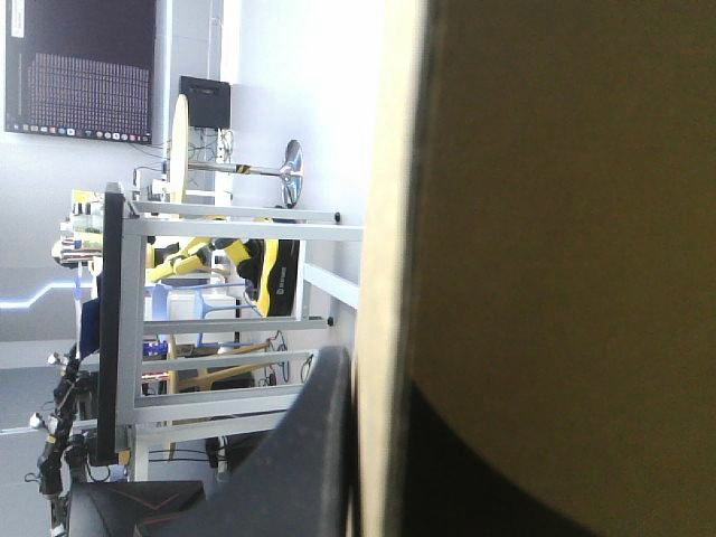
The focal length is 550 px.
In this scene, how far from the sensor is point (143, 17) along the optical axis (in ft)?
14.092

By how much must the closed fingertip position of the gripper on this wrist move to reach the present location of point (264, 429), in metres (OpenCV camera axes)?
(-0.265, 0.525, 1.523)

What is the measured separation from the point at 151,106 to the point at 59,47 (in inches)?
28.85

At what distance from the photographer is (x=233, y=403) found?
1474 mm

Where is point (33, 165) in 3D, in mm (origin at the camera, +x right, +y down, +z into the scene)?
(-2429, -577, 4234)

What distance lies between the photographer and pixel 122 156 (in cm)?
443.5

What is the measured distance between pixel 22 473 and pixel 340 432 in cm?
378.8

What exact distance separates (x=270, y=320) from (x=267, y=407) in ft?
2.755

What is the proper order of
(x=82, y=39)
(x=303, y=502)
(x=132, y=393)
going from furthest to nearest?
1. (x=82, y=39)
2. (x=132, y=393)
3. (x=303, y=502)

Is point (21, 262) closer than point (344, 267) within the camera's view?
No

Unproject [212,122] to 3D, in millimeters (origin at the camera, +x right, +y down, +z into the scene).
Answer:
(-1060, -888, 4148)

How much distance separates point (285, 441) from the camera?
80 mm

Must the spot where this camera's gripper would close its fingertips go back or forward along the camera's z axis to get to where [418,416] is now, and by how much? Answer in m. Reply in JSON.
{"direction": "back", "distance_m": 0.034}

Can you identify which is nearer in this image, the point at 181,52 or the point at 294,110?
the point at 294,110

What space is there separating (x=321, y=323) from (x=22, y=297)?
3.186 m

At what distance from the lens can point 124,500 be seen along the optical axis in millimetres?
1324

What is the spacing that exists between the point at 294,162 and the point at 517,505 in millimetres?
2770

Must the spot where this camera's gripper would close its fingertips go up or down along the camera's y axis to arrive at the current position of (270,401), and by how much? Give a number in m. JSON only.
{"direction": "down", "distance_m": 0.409}

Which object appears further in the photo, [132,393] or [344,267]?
[344,267]

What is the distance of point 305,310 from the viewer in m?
2.461

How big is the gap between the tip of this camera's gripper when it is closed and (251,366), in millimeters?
2354

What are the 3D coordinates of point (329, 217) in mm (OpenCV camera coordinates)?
(-100, -96, 2252)

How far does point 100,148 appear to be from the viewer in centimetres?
437.1

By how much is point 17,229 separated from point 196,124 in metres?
1.617

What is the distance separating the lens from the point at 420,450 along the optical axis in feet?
0.252

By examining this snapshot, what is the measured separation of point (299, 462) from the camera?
0.244 ft

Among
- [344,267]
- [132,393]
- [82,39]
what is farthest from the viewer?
[82,39]
